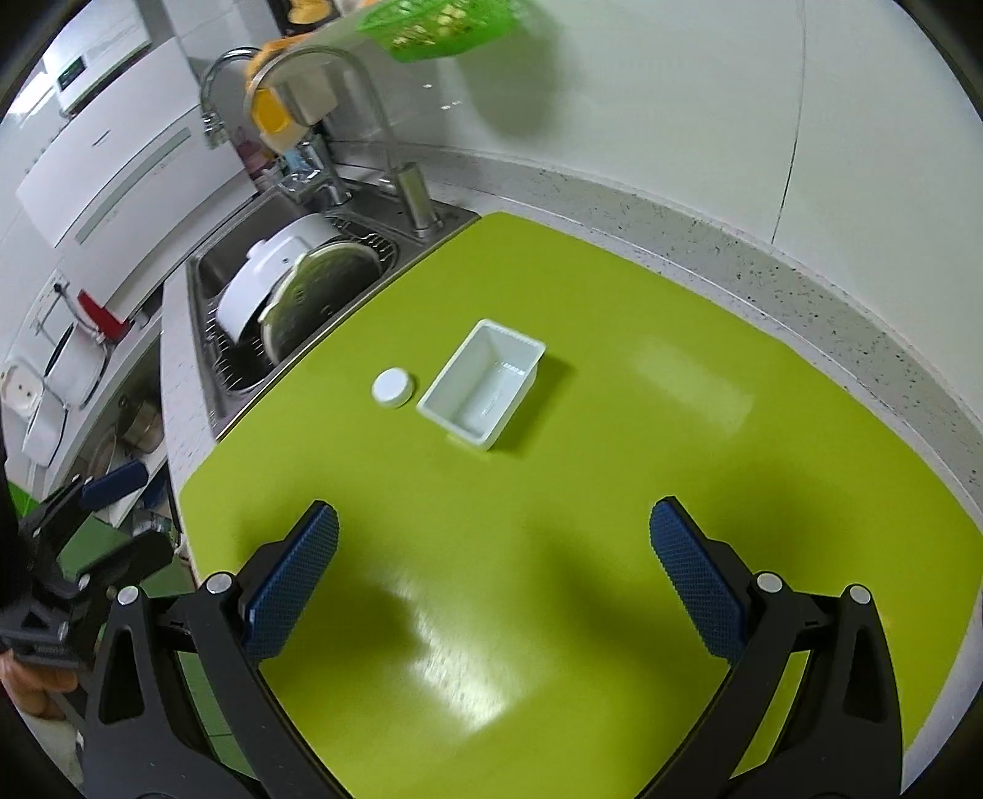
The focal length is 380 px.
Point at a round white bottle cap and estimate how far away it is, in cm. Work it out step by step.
Pixel: (394, 386)
Endpoints: (377, 404), (408, 373)
Apparent span = √((408 - 377)² + (404 - 373)²) = 44 px
True span ≈ 3.5 cm
Distance = focal length × true span / apparent span = 380 × 3.5 / 44 = 30.2 cm
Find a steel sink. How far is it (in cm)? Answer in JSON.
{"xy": [233, 238], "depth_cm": 74.5}
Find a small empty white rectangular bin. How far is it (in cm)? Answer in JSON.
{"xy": [483, 385], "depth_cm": 28.1}
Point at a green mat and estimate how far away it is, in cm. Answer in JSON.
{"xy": [615, 492], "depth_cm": 22.5}
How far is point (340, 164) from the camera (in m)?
0.717
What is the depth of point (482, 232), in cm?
39.9
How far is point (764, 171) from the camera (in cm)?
18.4
